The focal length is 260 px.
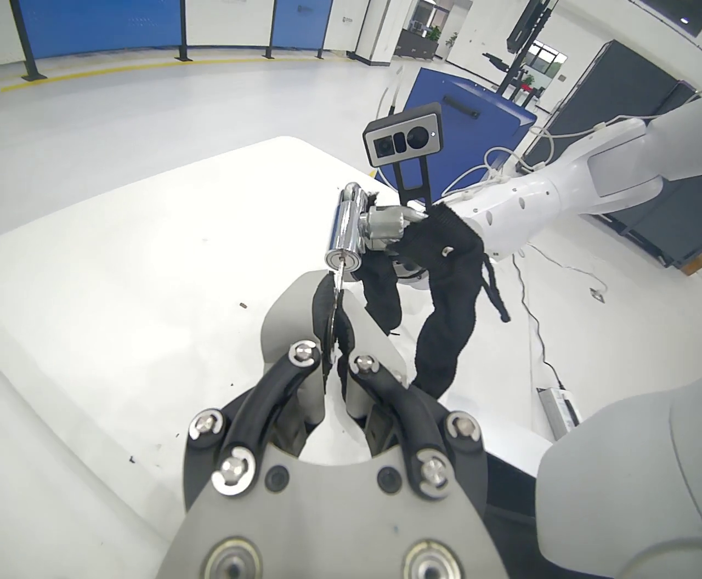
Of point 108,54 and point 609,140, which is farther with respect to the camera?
point 108,54

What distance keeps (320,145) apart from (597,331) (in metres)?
2.511

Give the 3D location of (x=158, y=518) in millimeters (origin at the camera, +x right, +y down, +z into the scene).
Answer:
(-141, 180, 194)

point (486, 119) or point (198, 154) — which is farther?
point (198, 154)

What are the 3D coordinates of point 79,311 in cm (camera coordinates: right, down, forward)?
(-28.5, 2.0, 27.7)

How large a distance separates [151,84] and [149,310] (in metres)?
2.759

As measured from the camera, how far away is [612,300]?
205.1cm

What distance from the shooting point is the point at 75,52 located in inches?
70.86

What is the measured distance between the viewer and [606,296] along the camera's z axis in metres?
2.051

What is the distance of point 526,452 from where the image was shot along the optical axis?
60.0 cm

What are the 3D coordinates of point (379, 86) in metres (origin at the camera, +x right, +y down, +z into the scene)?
(0.696, -3.307, 4.061)

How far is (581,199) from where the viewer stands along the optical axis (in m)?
0.340

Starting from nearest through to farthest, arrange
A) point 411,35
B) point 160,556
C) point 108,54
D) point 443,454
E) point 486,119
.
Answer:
point 443,454 → point 160,556 → point 486,119 → point 108,54 → point 411,35

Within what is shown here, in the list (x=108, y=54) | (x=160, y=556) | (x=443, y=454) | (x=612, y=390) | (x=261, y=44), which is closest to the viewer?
(x=443, y=454)

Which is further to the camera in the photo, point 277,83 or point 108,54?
point 277,83

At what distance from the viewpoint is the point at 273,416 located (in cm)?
7.4

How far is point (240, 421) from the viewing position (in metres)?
0.069

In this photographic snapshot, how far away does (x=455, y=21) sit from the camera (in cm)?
456.5

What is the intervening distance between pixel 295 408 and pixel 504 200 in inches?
14.53

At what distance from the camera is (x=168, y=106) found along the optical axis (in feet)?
6.117

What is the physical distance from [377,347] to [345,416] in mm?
226

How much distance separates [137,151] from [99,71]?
1.344 m

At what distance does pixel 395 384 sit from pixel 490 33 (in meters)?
6.946
